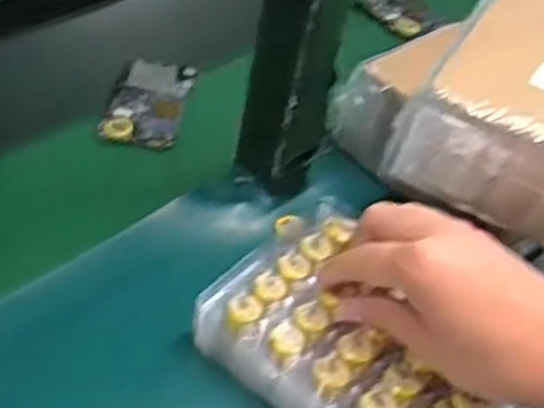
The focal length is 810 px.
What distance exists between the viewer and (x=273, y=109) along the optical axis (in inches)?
22.46

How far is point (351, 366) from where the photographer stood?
470mm

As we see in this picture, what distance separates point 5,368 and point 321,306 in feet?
0.63

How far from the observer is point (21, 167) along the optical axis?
681 mm

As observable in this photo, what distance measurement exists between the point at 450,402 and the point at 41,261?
38.8 cm

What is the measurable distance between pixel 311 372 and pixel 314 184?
0.20 meters

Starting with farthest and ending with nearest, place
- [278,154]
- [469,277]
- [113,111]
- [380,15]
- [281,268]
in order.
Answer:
1. [380,15]
2. [113,111]
3. [278,154]
4. [281,268]
5. [469,277]

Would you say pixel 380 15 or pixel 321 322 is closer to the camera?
pixel 321 322

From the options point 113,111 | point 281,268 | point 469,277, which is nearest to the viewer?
point 469,277

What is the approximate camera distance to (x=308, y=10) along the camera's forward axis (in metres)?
0.51

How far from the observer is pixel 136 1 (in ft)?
2.43

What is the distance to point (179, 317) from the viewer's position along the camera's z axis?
528 mm

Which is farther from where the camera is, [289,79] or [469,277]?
[289,79]

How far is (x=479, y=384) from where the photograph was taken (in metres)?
0.42

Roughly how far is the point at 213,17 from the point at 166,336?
34.4 cm

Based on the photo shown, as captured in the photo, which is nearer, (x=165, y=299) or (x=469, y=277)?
(x=469, y=277)

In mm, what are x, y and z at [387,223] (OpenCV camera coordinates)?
(65, 11, 479)

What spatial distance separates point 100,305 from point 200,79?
0.939 ft

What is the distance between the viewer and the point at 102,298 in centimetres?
50.8

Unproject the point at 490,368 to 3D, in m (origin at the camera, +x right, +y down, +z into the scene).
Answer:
(0.105, 0.080, 0.413)

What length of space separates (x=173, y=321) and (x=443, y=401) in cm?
17.3

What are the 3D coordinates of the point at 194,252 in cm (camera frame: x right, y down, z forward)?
(-5.5, 3.4, 56.6)

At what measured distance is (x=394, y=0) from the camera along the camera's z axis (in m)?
0.91
